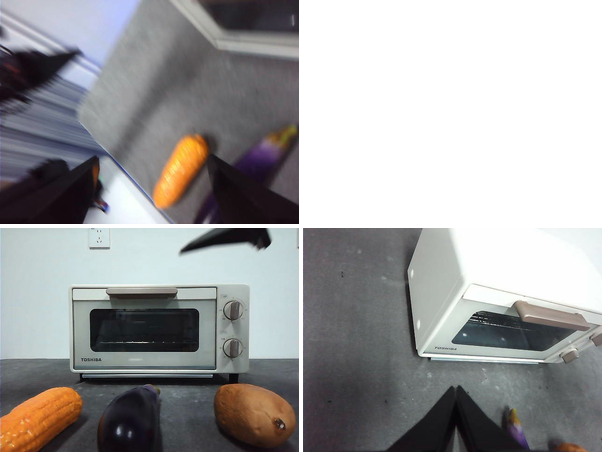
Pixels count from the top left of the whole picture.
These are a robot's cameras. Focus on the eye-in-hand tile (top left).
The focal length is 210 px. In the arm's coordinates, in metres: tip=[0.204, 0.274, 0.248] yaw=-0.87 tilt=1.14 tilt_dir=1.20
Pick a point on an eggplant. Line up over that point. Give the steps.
Eggplant: pixel (264, 151)
Going straight down, the gripper lands at: (282, 204)
Offset right in the image ≈ -0.002 m
Offset up in the image ≈ 0.067 m
Image right, in the arm's axes = (cos(yaw), sin(yaw)) = (cos(-0.87), sin(-0.87)) = (0.645, -0.764)
Image up, in the arm's axes = (-sin(yaw), cos(yaw)) = (0.764, 0.645)
Move = offset right × image right + offset up × image up = -0.002 × (0.645, -0.764) + 0.067 × (0.764, 0.645) = (0.050, 0.045) m
New position = tip + move = (0.204, 0.274) + (0.050, 0.045) = (0.254, 0.319) m
Distance to move = √(0.050² + 0.045²) = 0.067 m
Lined up before moving (within 0.02 m)? 0.067 ≥ 0.02, so no
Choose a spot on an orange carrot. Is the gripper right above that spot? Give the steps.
Orange carrot: pixel (179, 170)
Going straight down, the gripper lands at: (282, 204)
Offset right in the image ≈ -0.118 m
Offset up in the image ≈ 0.055 m
Image right, in the arm's axes = (cos(yaw), sin(yaw)) = (cos(-0.87), sin(-0.87)) = (0.645, -0.764)
Image up, in the arm's axes = (-sin(yaw), cos(yaw)) = (0.764, 0.645)
Move = offset right × image right + offset up × image up = -0.118 × (0.645, -0.764) + 0.055 × (0.764, 0.645) = (-0.034, 0.126) m
New position = tip + move = (0.204, 0.274) + (-0.034, 0.126) = (0.170, 0.400) m
Distance to move = √((-0.034)² + 0.126²) = 0.131 m
Lined up (within 0.02 m)? 0.131 ≥ 0.02, so no
